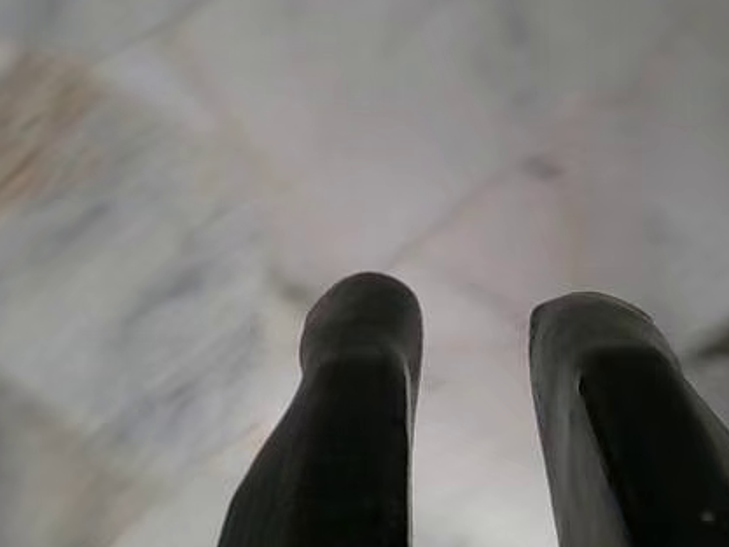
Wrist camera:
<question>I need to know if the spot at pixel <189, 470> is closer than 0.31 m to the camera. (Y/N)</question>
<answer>N.</answer>
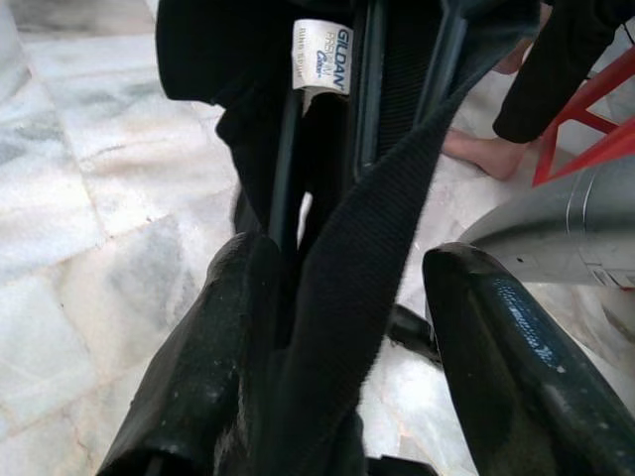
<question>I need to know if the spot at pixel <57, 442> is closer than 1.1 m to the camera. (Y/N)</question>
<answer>Y.</answer>
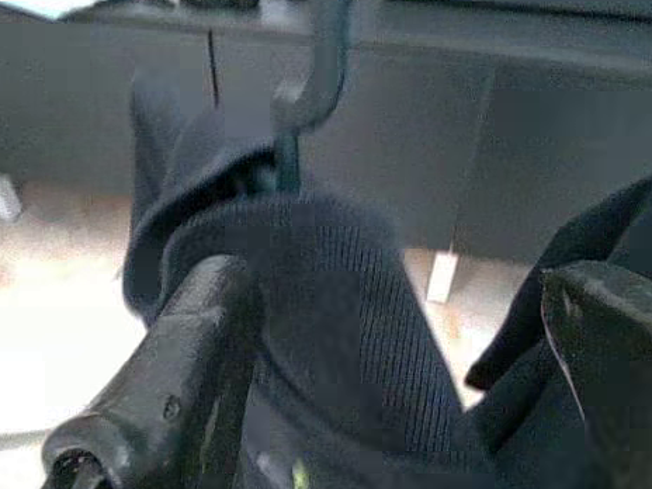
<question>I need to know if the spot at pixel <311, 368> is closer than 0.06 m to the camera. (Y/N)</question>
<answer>N.</answer>
